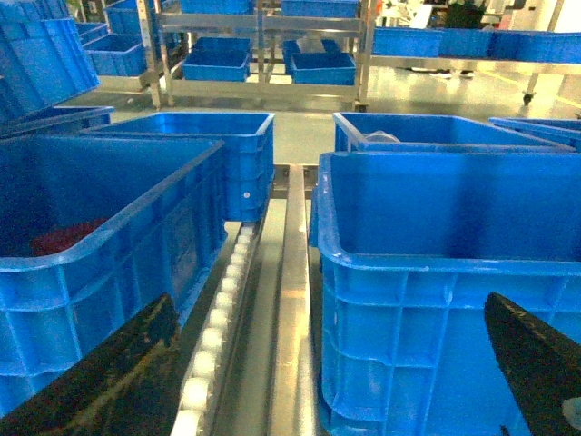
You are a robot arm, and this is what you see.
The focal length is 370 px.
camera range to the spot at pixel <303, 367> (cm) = 37.4
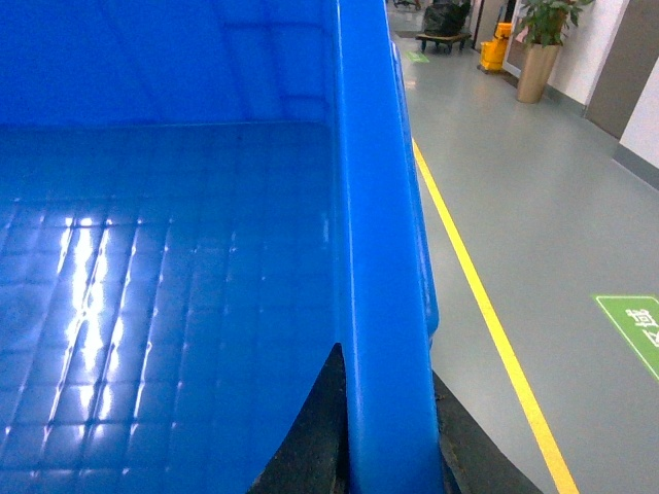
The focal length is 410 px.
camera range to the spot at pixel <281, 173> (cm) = 28.5
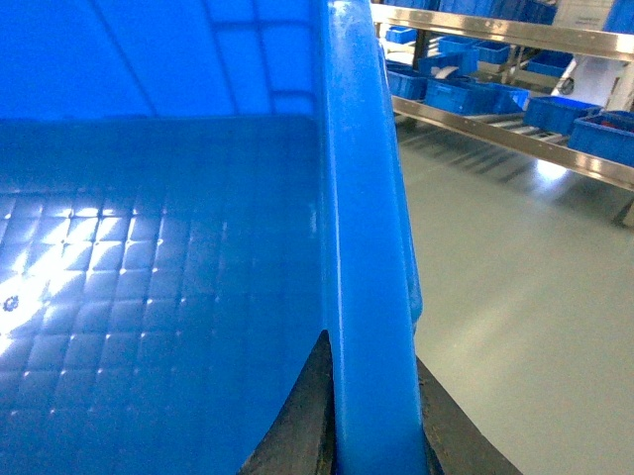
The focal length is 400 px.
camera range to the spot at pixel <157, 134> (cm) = 30.2
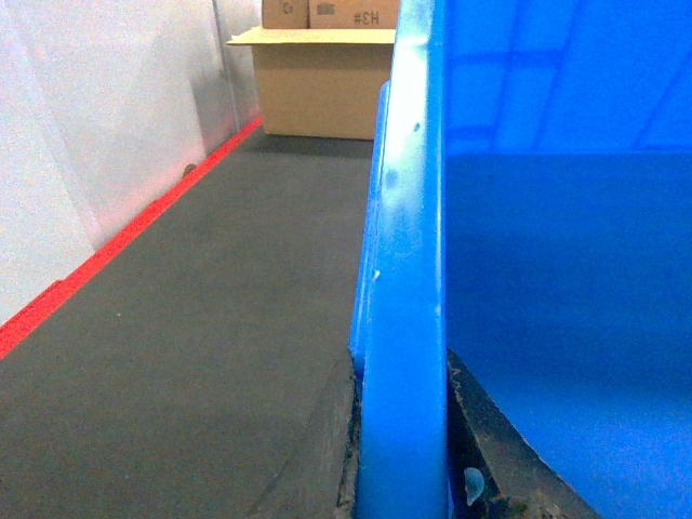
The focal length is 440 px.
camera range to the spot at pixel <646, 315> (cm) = 24.7
